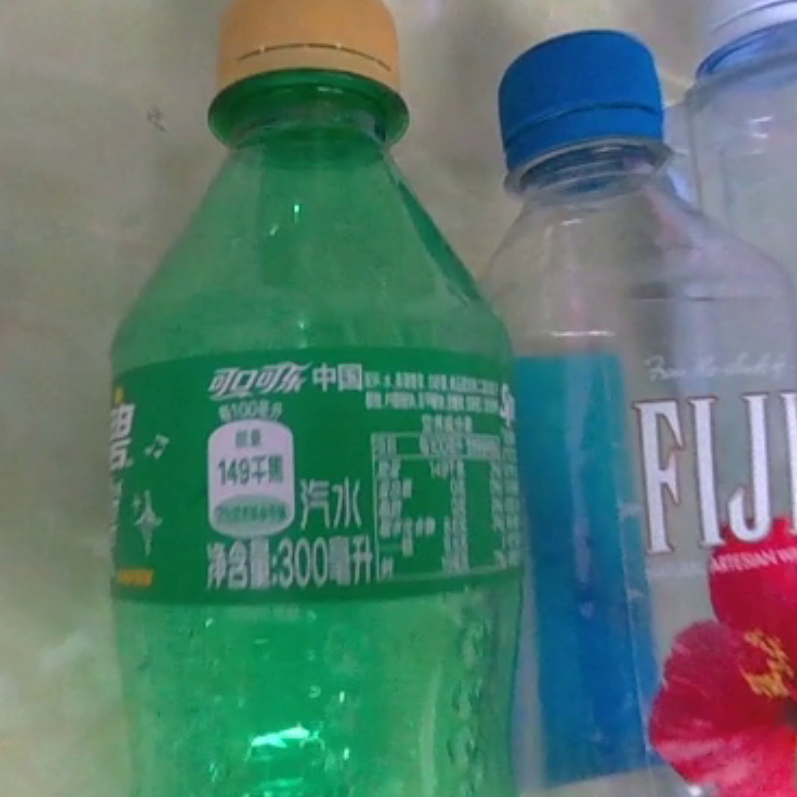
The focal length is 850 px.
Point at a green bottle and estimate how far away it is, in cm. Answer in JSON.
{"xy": [312, 458], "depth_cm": 10.5}
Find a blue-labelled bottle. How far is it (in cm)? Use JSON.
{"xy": [683, 635], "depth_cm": 13.0}
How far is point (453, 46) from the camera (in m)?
0.191
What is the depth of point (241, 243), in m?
0.117
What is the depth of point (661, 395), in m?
0.133
